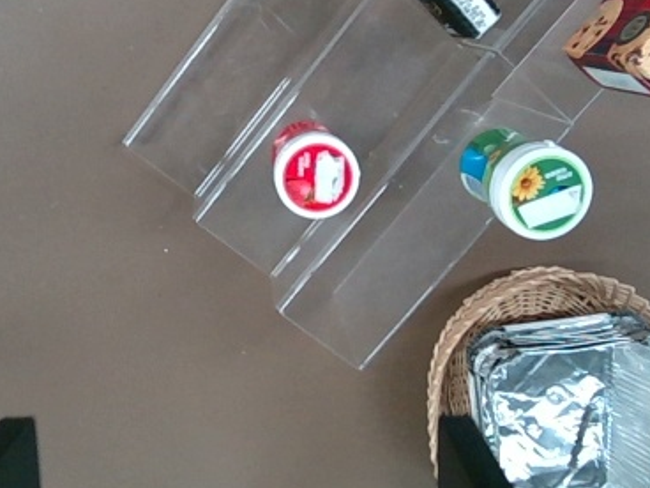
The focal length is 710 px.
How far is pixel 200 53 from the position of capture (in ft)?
1.843

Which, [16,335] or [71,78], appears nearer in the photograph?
[71,78]

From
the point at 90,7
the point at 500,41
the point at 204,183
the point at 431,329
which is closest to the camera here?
the point at 500,41

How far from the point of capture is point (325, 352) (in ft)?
2.174

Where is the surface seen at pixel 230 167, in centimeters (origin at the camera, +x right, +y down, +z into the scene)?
(-8.0, -6.5, 59.1)

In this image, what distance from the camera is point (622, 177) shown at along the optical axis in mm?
639

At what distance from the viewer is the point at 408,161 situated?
58.3 centimetres

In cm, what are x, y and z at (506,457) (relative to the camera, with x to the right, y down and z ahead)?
(15.8, 18.6, 64.9)

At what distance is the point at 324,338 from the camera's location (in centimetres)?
59.5

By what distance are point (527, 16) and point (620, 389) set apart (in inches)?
13.45

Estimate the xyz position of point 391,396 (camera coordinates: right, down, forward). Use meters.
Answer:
(0.062, 0.144, 0.684)

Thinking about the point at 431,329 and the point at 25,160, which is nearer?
the point at 25,160

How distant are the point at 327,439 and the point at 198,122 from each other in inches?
12.78

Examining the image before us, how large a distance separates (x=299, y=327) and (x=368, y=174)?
0.156 metres

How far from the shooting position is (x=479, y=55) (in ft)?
1.762

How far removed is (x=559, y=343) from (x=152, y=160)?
38.2cm

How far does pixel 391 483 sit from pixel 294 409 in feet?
0.411

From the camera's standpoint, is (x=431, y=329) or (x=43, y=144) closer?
(x=43, y=144)

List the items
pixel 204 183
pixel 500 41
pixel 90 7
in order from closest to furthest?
pixel 500 41 → pixel 90 7 → pixel 204 183

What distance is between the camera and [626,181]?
641 mm

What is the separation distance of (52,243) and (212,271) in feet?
0.465

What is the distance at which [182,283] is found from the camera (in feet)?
2.052

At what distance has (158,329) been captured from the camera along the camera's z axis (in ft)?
2.087
